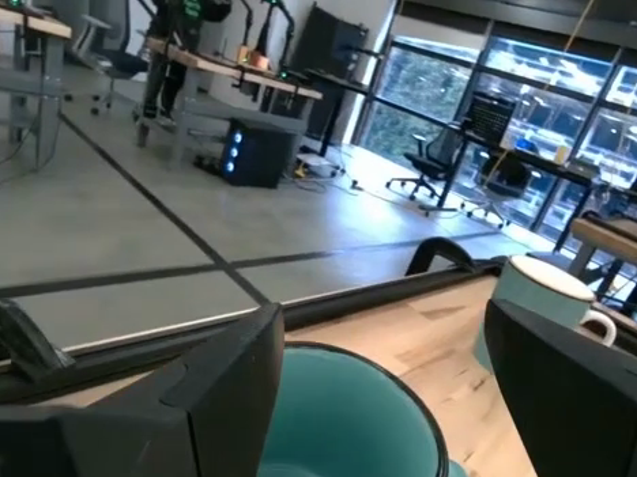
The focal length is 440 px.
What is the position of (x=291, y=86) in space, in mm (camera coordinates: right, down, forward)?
(-193, -1130, 3299)

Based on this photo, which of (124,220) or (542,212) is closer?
(124,220)

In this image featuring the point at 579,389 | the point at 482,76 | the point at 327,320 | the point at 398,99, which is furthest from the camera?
the point at 398,99

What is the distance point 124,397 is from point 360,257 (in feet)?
9.404

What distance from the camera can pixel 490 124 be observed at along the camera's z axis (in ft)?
13.585

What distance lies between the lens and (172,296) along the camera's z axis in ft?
6.213

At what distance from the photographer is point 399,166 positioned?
17.075ft

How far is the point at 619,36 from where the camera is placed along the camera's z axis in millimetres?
3809

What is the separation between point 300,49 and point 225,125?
3.084 ft

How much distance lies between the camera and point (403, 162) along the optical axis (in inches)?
204.05

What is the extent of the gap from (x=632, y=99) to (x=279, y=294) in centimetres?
370.6

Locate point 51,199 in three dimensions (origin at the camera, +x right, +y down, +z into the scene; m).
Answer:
(-1.405, -0.207, 2.385)

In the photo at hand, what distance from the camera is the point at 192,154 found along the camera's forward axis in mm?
3782

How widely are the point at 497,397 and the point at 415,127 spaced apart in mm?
4963

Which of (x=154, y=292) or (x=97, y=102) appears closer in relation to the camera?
(x=154, y=292)

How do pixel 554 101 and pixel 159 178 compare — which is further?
pixel 554 101

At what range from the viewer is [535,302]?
429mm

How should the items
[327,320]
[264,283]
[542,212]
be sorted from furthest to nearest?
1. [542,212]
2. [264,283]
3. [327,320]

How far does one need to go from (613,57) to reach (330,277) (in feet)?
11.404

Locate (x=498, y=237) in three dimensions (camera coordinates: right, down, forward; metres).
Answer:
(1.794, -0.013, 4.289)

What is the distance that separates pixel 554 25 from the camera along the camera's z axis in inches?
163.65

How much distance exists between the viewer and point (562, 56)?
4.120 m

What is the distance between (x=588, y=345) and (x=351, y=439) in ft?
0.668
